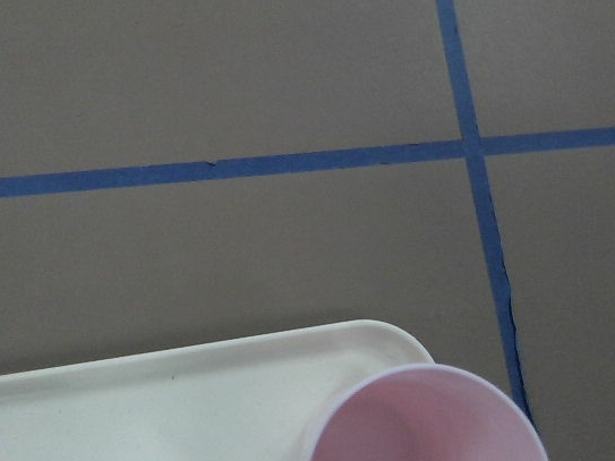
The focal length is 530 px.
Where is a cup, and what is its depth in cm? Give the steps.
Location: (423, 445)
Endpoints: (308, 449), (543, 449)
Apparent span = 543 - 308 = 235 px
Real span: about 9.5 cm
Distance = focal length * real span / apparent span = 530 * 9.5 / 235 = 21.4 cm
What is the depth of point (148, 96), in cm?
26.1
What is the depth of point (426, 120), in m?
0.270
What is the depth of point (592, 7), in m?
0.291
